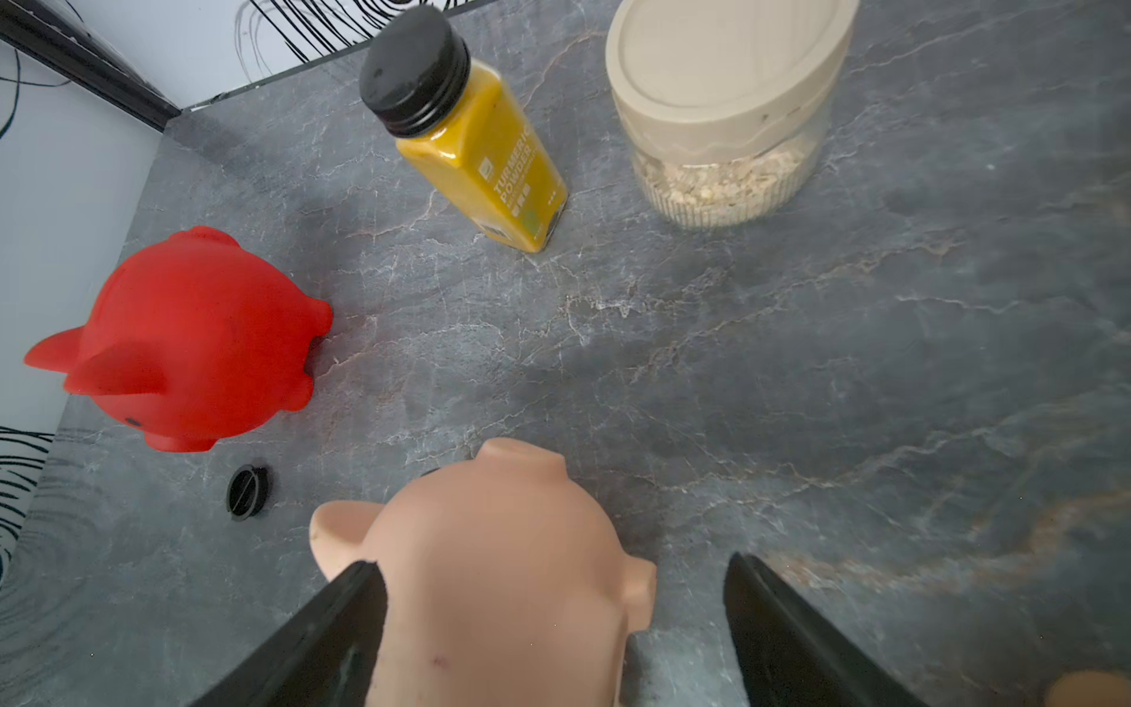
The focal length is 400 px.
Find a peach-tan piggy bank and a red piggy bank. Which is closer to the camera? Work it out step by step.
Peach-tan piggy bank: pixel (520, 595), depth ≈ 10.7 cm
Red piggy bank: pixel (186, 354), depth ≈ 20.9 cm
Compare the depths: 10.7 < 20.9
Closer to the camera: peach-tan piggy bank
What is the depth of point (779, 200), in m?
0.172
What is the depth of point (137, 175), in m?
0.518
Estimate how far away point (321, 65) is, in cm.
37.9
